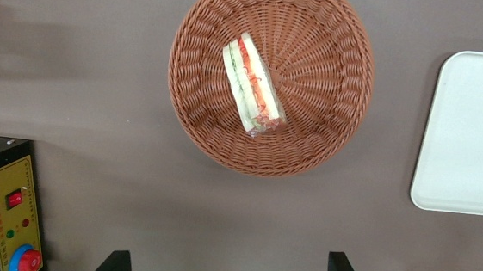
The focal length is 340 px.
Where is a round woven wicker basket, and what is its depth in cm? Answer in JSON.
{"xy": [309, 35], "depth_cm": 49.2}
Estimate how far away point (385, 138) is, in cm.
55.0
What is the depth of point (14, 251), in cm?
55.2
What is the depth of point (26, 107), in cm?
56.2
